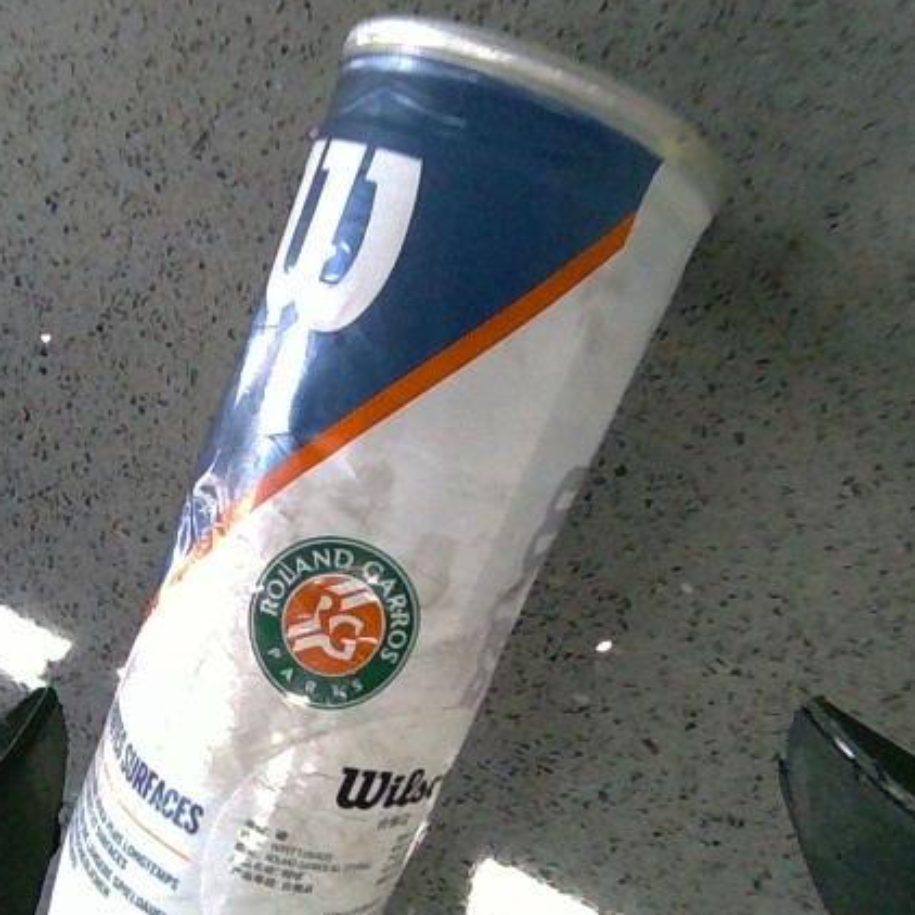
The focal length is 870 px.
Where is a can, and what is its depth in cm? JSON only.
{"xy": [499, 215], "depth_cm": 12.8}
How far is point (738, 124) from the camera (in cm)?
18.3
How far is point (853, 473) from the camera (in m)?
0.18
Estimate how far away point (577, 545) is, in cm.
20.3
